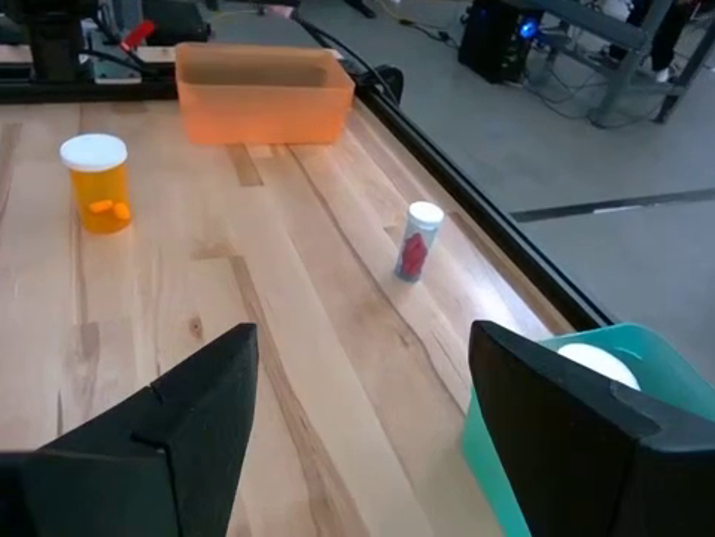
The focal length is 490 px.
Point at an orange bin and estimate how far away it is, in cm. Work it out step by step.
Location: (264, 94)
Edge pixels: (179, 93), (352, 93)
Span in pixels = 352 − 179 = 173 px
Physical span ≈ 17.3 cm
Depth = focal length × physical span ÷ span in pixels = 490 × 17.3 ÷ 173 = 49.0 cm
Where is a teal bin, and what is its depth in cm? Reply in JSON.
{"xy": [671, 381], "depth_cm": 27.3}
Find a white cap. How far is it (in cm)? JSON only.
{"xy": [91, 151], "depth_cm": 35.5}
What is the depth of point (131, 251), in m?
0.373
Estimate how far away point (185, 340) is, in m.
0.315
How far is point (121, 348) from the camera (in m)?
0.304
